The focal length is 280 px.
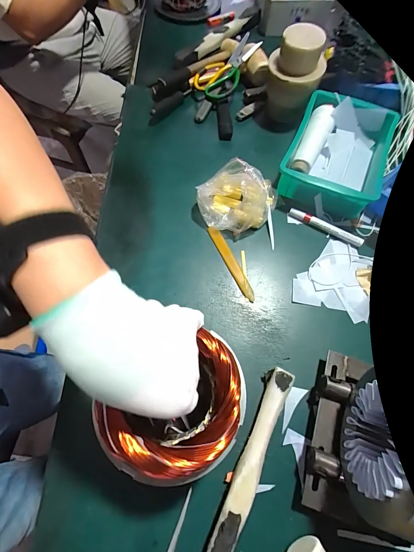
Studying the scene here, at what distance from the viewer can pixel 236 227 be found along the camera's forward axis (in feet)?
1.663

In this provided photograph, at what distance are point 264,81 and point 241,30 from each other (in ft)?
0.607

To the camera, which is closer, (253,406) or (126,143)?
(253,406)

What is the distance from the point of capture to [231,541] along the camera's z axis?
32.2cm

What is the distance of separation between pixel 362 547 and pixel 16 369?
584 millimetres

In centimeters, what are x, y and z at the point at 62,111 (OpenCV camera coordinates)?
(-48.9, -55.7, 93.6)

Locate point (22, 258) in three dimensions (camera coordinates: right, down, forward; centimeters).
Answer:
(-11.3, -1.1, 16.9)

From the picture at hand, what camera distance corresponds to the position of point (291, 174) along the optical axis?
0.492 metres

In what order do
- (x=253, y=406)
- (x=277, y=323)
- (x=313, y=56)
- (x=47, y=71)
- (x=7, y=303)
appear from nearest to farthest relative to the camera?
(x=7, y=303), (x=253, y=406), (x=277, y=323), (x=313, y=56), (x=47, y=71)

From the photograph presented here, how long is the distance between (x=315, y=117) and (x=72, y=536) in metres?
0.780

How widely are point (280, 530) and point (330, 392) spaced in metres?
0.182

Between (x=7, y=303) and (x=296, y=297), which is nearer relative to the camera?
(x=7, y=303)

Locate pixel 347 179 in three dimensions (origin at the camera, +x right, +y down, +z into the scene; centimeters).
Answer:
(27.6, -18.8, 54.3)

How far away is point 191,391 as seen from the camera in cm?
21.0

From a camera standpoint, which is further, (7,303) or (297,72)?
(297,72)

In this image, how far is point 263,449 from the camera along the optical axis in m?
0.365

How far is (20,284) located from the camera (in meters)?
0.172

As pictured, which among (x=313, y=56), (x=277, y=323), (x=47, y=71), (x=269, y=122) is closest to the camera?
(x=277, y=323)

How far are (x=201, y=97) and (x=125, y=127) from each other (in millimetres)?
190

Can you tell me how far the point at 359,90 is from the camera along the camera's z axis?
0.553m

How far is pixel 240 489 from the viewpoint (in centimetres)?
34.3

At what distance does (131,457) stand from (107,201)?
0.481 metres

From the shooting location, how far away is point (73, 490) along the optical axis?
0.369 metres
